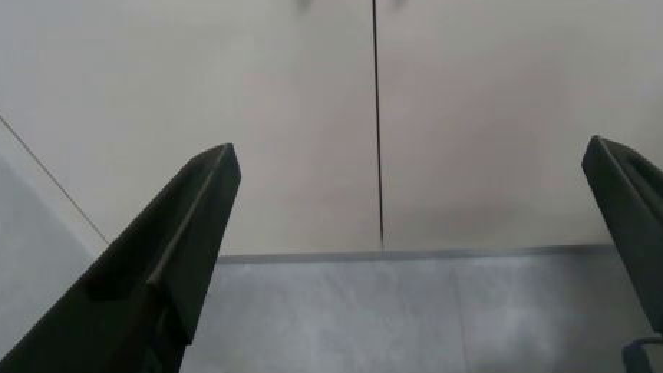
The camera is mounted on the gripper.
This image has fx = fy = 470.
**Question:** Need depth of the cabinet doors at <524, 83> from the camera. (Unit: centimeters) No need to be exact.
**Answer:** Approx. 44 centimeters.

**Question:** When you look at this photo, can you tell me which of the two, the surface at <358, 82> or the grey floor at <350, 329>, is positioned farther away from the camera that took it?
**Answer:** The grey floor at <350, 329>.

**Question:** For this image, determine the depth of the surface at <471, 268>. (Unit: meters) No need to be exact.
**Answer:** Approx. 0.75 meters.

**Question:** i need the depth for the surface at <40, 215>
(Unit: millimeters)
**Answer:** Approx. 606 millimeters.

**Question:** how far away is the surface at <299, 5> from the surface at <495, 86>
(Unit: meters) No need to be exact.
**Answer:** Approx. 0.20 meters.

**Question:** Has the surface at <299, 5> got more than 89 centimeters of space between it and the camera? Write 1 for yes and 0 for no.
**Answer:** 0

